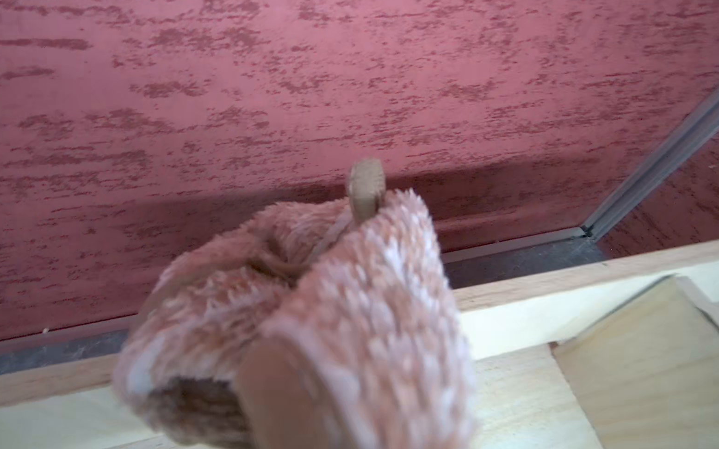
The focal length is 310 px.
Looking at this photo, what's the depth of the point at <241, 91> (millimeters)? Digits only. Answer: 282
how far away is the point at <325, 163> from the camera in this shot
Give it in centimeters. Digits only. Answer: 38.0
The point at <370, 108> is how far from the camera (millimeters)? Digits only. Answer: 340
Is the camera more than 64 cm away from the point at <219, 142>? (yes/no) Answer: no
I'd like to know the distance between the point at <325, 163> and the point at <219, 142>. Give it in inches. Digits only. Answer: 4.8
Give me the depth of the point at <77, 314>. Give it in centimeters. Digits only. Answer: 45.5
